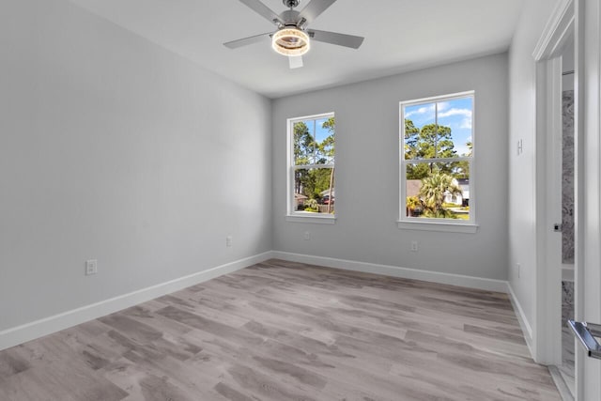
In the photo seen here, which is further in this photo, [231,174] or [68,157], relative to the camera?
[231,174]

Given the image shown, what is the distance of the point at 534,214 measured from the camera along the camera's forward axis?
75.0 inches

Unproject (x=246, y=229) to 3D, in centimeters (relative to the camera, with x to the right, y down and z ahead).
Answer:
(-81, 43, 438)

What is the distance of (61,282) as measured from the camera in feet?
7.84

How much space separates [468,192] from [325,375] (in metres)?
2.77

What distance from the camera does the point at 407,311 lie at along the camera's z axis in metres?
2.72

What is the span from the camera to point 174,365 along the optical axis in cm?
189

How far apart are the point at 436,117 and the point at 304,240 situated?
2503 mm

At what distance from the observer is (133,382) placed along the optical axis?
5.65ft

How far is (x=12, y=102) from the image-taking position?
2115mm

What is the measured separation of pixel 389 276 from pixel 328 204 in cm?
135

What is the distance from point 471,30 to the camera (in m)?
2.80

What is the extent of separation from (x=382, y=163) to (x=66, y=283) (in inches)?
141

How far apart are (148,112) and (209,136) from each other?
0.83m

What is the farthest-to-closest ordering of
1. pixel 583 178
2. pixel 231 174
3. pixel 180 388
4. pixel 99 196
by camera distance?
pixel 231 174
pixel 99 196
pixel 180 388
pixel 583 178

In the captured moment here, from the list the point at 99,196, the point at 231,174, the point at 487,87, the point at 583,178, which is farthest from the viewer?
the point at 231,174

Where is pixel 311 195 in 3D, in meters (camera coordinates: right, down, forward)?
(0.17, -0.07, 4.62)

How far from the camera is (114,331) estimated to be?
7.69 feet

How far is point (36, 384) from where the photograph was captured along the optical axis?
67.5 inches

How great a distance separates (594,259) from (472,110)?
9.48ft

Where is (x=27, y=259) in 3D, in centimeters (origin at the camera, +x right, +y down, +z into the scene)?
(-205, 44, 221)

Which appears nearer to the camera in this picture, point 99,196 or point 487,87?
point 99,196

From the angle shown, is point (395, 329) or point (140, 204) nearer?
point (395, 329)
